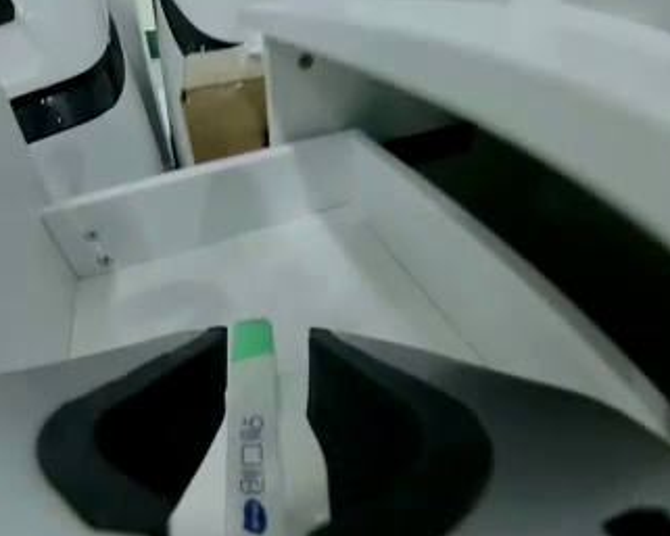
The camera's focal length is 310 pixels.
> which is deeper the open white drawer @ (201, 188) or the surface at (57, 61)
surface at (57, 61)
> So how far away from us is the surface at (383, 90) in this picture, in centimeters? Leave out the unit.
28.2
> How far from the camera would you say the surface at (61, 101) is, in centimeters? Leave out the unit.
41.1
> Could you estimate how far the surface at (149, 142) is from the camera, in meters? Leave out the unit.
0.694
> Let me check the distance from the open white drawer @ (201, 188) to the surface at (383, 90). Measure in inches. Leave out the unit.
7.8
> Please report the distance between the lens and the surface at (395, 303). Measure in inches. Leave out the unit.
9.9
